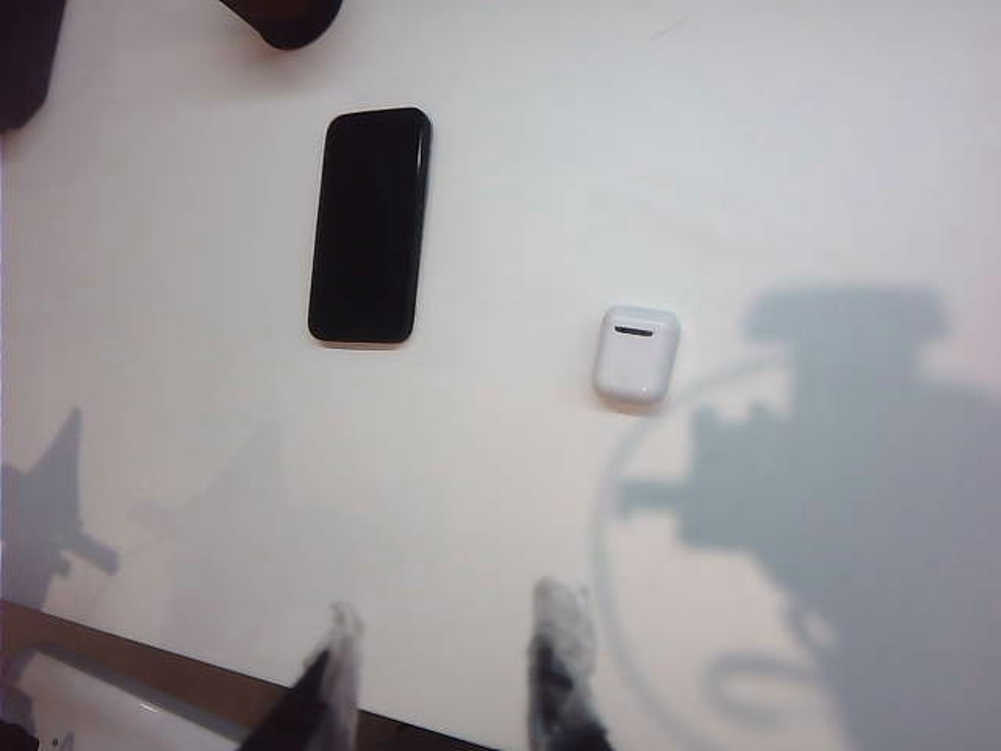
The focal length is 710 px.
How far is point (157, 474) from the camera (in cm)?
54.5
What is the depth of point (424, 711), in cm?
44.1
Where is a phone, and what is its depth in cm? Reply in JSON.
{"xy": [371, 224], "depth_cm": 49.1}
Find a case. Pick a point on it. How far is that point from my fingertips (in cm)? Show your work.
Where the fingertips would meet: pixel (442, 650), depth ~ 9.6 cm
Case: pixel (635, 352), depth ~ 40.1 cm
Ahead = object depth - fingertip depth = 40.1 - 9.6 = 30.5 cm
Right of the fingertips ~ 8.0 cm
Down from the fingertips ~ -4.9 cm
Straight-line distance = sqrt(ahead**2 + right**2 + down**2) = sqrt(30.5**2 + 8.0**2 + (-4.9)**2) = 31.9 cm
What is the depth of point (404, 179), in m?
0.485
